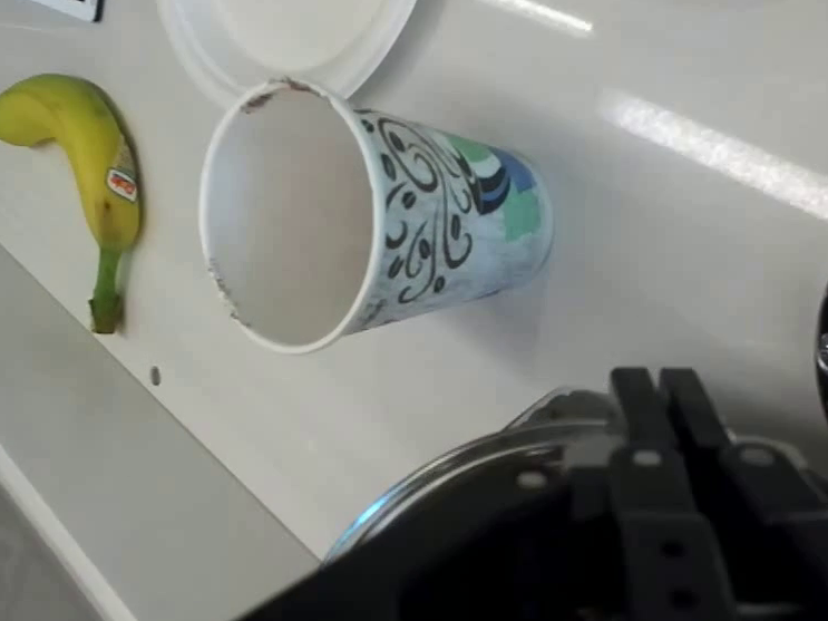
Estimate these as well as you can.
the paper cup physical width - 71 millimeters
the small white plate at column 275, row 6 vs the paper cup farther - the small white plate
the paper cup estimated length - 112 millimeters
